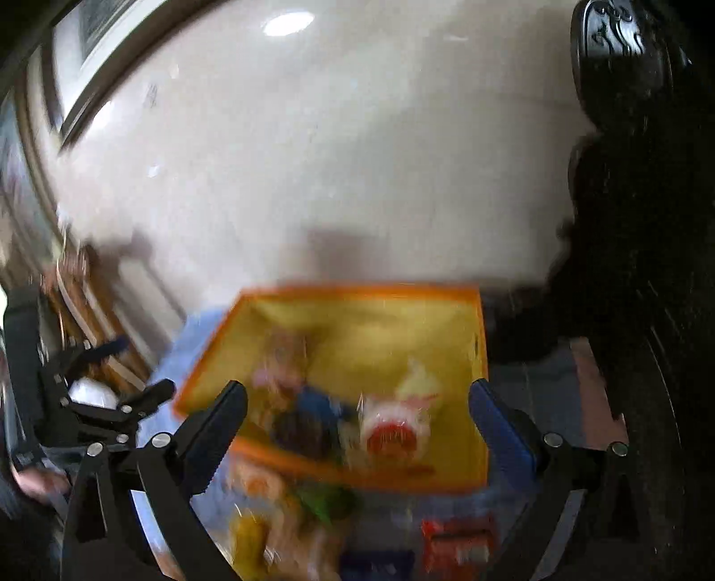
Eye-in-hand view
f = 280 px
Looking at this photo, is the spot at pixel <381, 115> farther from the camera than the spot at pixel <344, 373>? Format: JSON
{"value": false}
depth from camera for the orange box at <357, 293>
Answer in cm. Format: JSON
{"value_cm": 34.9}
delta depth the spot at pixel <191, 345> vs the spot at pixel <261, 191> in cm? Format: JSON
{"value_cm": 12.9}
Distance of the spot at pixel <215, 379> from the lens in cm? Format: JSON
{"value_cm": 31.6}
